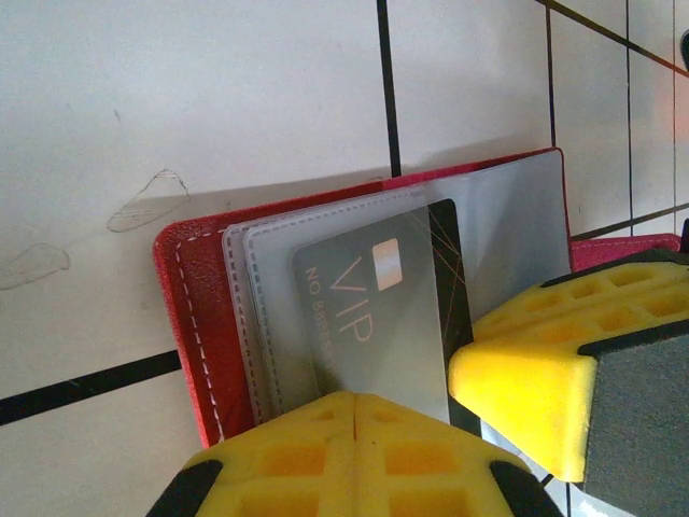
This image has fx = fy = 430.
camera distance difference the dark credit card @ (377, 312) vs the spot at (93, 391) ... 3 cm
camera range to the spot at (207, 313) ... 8 cm
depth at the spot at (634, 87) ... 24 cm
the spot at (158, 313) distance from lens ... 8 cm
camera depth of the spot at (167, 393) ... 8 cm
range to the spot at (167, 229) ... 7 cm
